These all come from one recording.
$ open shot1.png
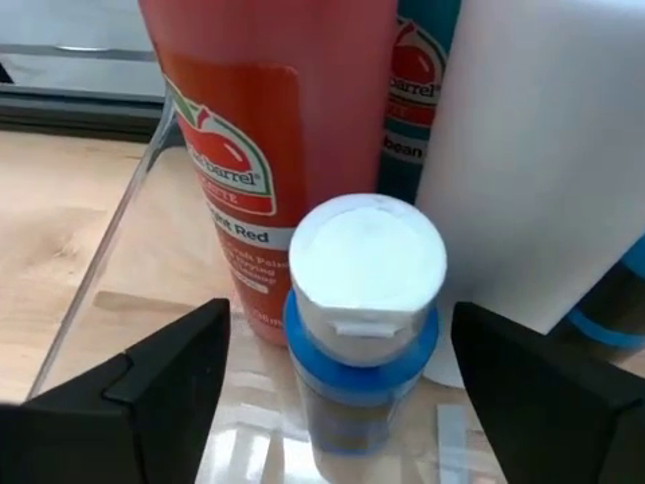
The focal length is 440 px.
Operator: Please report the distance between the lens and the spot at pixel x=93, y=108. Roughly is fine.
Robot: ~10 inches
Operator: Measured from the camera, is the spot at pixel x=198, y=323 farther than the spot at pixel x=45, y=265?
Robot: no
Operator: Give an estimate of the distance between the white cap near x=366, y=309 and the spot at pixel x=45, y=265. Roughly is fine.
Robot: ~7 inches
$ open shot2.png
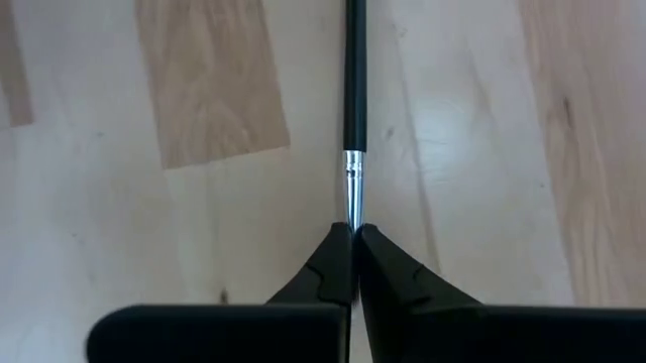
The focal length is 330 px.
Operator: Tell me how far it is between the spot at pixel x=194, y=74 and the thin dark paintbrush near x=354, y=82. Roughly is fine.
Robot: ~2 inches
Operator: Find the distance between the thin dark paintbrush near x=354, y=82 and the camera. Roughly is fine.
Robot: ~4 inches
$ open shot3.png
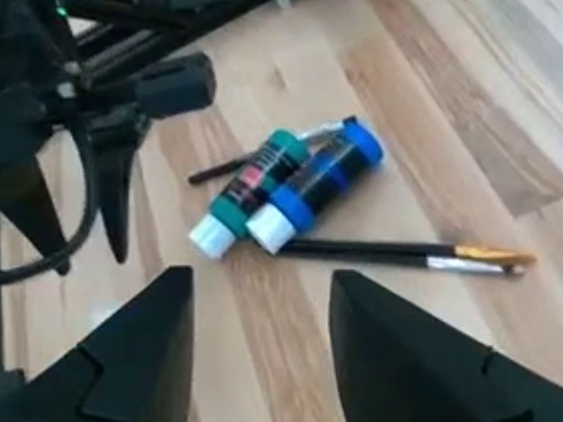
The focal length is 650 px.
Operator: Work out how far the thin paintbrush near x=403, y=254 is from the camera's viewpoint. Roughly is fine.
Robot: ~16 inches
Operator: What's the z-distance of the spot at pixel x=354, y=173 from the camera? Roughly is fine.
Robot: ~17 inches
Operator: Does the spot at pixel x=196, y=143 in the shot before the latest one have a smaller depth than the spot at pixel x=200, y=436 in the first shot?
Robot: no
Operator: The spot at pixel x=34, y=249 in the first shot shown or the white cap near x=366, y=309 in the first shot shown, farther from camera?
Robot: the spot at pixel x=34, y=249 in the first shot shown
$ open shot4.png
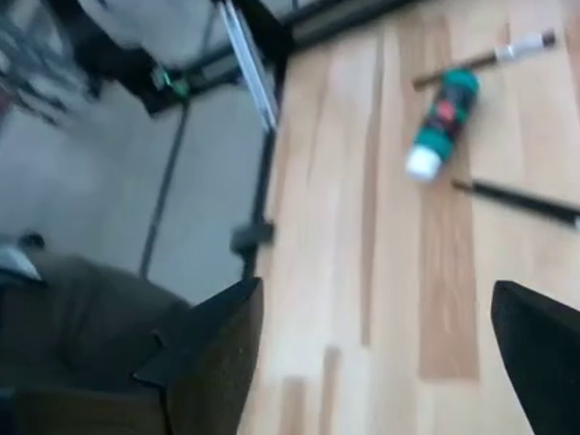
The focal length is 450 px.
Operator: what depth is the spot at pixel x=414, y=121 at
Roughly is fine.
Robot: ~17 inches
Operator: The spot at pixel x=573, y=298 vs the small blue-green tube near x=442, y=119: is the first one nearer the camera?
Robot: yes
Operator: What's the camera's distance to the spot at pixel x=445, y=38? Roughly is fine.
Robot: ~18 inches
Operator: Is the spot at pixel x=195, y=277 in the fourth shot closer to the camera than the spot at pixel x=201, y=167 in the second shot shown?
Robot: no
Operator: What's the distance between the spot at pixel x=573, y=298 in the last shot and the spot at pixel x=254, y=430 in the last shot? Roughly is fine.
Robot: ~11 inches
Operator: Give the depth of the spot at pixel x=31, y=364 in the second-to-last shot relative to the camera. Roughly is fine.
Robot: ~18 inches
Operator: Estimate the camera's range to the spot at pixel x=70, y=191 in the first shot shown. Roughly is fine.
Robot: ~9 inches
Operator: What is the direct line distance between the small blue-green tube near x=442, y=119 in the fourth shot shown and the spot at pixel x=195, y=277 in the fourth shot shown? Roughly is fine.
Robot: ~64 inches
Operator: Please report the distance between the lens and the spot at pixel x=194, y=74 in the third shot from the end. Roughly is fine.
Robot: ~5 inches
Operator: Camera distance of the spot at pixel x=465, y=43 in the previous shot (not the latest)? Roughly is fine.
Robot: ~19 inches
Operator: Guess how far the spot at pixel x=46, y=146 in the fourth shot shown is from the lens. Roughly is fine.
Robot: ~125 inches
